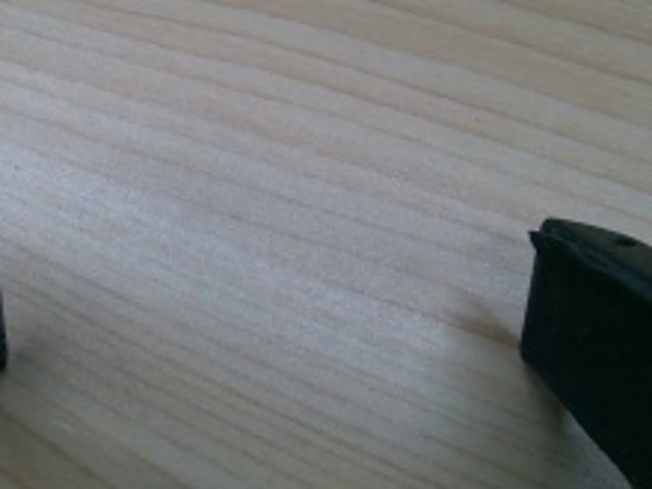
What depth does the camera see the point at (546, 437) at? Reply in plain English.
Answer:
I'd estimate 103 mm.
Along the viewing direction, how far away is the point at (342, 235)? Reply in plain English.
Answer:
Somewhere near 112 mm.
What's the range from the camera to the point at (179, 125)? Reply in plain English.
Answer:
Depth: 117 mm.
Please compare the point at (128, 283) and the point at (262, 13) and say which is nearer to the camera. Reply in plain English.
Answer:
It's the point at (128, 283).
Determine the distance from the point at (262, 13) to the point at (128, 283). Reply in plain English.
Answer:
About 65 mm, straight-line.
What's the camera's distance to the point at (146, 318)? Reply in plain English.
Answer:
Looks like 100 mm.
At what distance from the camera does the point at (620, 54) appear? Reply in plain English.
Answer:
The depth is 139 mm.
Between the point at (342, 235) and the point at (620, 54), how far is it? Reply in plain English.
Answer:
Best guess: 72 mm.
